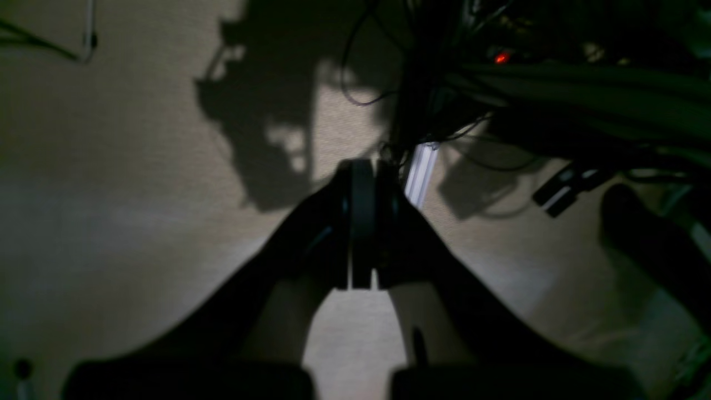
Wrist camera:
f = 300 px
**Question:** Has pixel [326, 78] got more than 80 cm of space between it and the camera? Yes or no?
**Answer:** No.

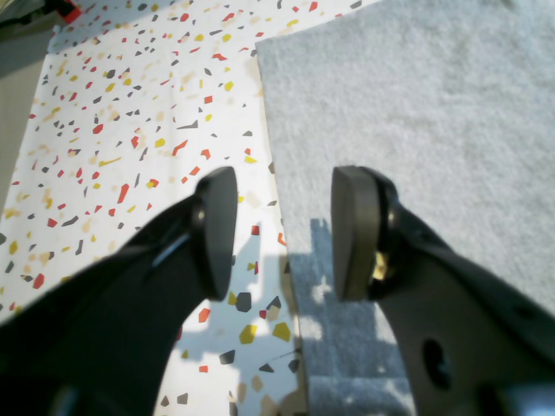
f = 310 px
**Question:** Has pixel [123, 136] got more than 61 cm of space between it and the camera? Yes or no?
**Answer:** No.

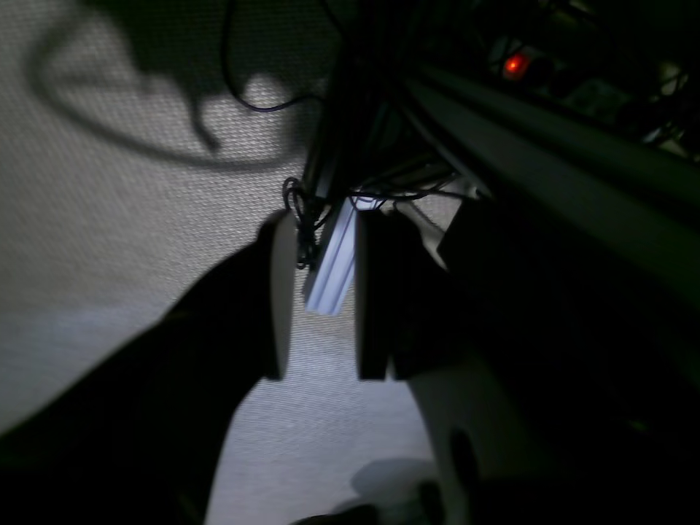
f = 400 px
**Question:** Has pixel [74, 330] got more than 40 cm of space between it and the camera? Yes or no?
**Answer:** Yes.

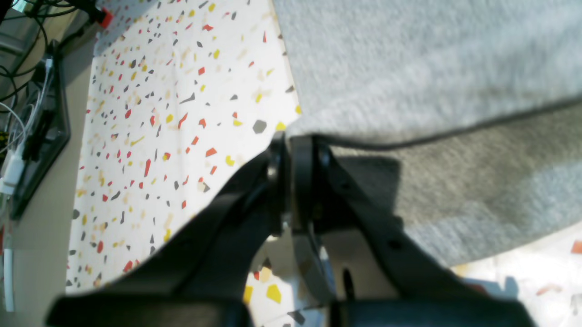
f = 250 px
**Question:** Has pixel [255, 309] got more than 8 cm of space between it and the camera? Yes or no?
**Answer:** Yes.

